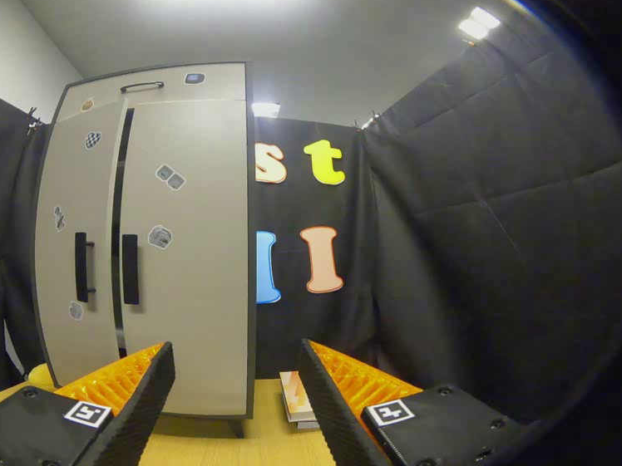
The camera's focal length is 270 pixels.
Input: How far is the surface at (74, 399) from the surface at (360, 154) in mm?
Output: 1439
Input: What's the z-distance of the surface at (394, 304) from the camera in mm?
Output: 1045
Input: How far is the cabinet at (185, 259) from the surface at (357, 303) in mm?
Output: 903
